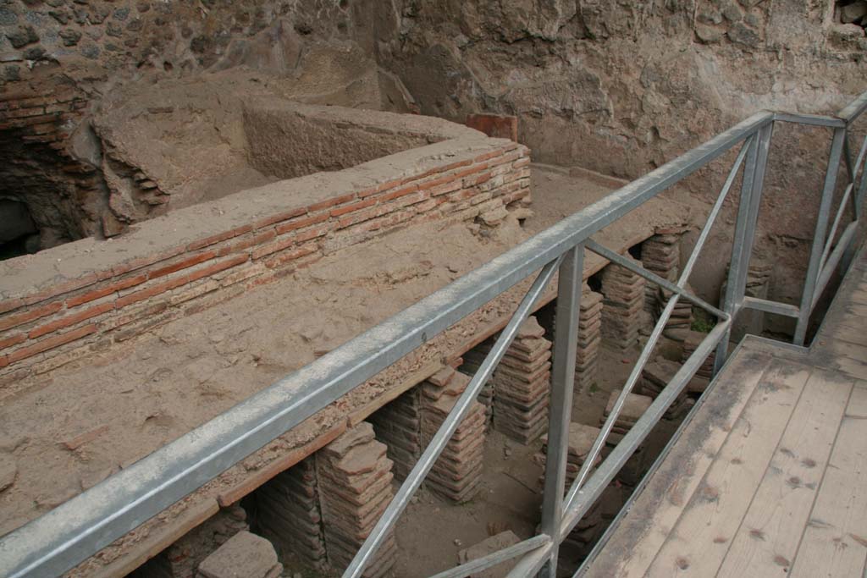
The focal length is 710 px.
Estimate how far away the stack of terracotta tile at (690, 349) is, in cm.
521.9
